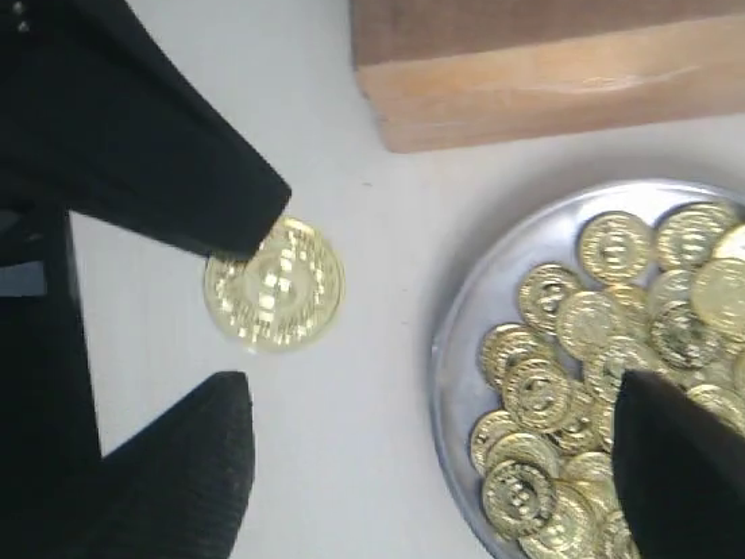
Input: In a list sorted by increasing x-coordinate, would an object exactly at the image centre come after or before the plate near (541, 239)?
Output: before
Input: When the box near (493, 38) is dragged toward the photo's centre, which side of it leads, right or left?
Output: left
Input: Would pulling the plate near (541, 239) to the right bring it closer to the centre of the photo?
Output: no
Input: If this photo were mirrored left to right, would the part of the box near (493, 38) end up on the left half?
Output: yes
